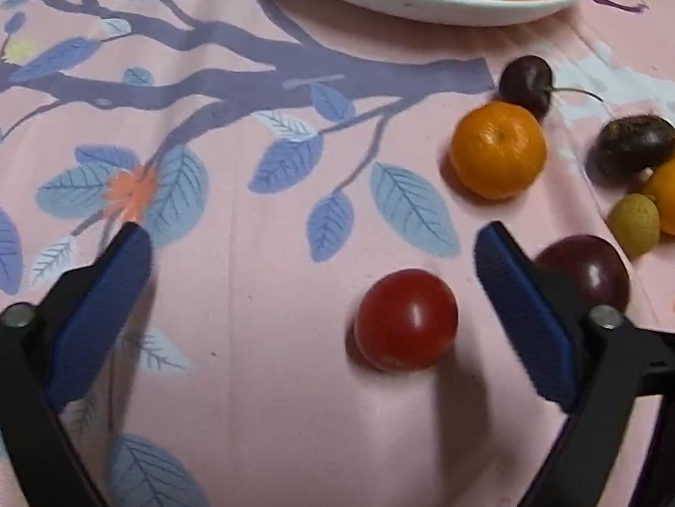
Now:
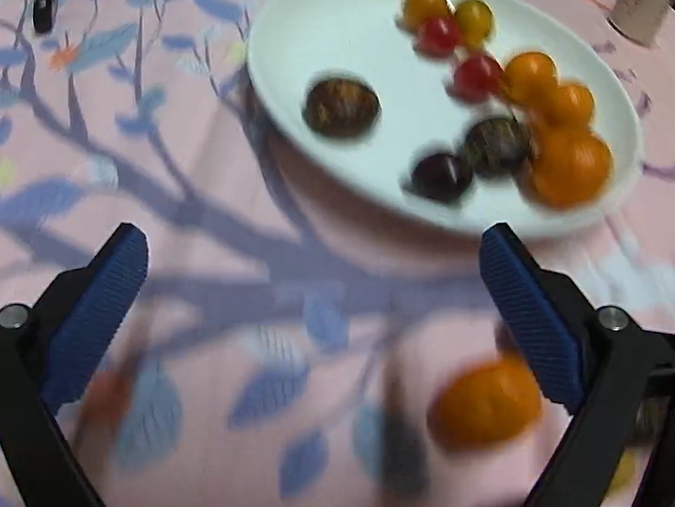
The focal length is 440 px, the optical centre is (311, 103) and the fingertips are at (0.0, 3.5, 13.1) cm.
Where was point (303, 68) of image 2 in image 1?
out of view
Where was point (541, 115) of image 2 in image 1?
out of view
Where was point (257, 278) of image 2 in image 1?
[266, 69]
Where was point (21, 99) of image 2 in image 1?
out of view
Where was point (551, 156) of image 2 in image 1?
out of view
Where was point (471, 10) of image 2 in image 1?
out of view
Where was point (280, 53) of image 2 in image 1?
out of view
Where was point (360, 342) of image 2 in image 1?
[365, 114]
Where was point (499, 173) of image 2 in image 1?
out of view
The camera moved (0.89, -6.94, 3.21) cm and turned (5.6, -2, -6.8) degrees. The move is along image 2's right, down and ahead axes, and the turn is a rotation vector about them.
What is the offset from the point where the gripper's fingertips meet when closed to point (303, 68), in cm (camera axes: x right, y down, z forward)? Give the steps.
Match in image 1: out of view, so can't triangulate
Estimated depth ~ 27.2 cm
Right of the camera = (x - centre x) * depth / focal length = (303 - 311) * 27.2 / 440 = -0.5 cm
Down from the camera = (y - centre y) * depth / focal length = (68 - 103) * 27.2 / 440 = -2.2 cm
From the fingertips = (right, down, depth) - fingertips = (-0.5, -2.2, 27.2) - (0.0, 3.5, 13.1) = (-0.5, -5.7, 14.1) cm
Between the fingers? no
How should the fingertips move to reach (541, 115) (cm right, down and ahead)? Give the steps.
Match in image 1: out of view, so can't triangulate
Estimated depth ~ 23.4 cm
Right of the camera ~ 13.6 cm
Down from the camera ~ 0.7 cm
From the fingertips = (right, down, depth) - fingertips = (13.6, 0.7, 23.4) - (0.0, 3.5, 13.1) = (13.6, -2.8, 10.3) cm
Between the fingers? no
